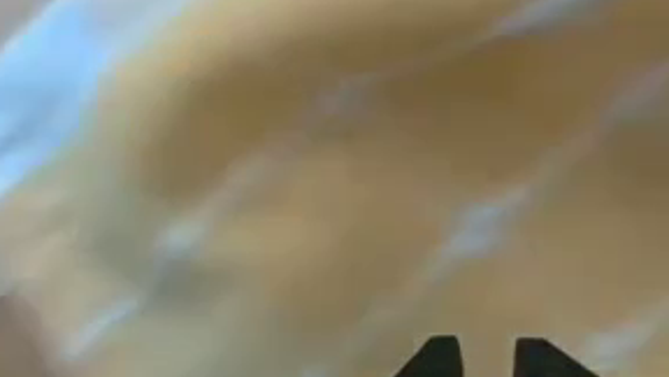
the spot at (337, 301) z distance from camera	13.5 centimetres
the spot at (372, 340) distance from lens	13.4 centimetres
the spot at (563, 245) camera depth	12.5 centimetres
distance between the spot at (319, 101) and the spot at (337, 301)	3.5 centimetres
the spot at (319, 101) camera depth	13.4 centimetres
